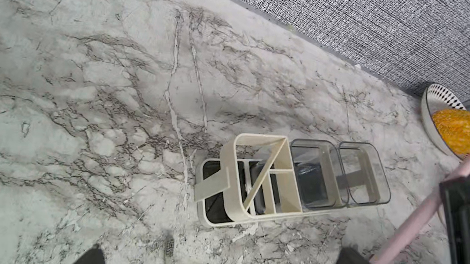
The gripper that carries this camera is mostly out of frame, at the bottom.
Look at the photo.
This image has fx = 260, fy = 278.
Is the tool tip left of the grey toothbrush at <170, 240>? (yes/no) No
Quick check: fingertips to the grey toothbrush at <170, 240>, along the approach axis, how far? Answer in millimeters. Still 145mm.
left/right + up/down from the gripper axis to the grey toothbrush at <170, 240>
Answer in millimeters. Move the gripper 53mm left and 171mm down.
